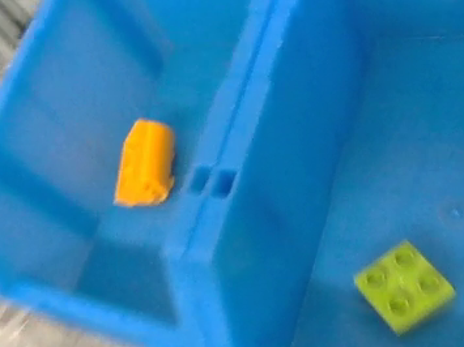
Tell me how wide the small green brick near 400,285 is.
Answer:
3.3 cm
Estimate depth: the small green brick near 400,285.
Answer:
23.5 cm
